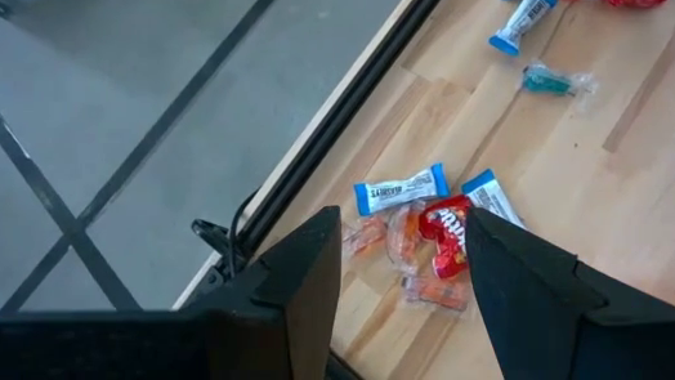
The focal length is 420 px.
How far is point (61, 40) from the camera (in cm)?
203.0
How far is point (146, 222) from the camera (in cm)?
153.7
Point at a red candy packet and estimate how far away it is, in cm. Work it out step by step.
Pixel: (442, 226)
Edges: (441, 277), (445, 200)
Apparent span = √((445 - 441)² + (277 - 200)²) = 77 px
Physical span ≈ 7.0 cm
Distance from the camera = focal length · physical span / apparent span = 420 · 7.0 / 77 = 38.2 cm
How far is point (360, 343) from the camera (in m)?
0.388
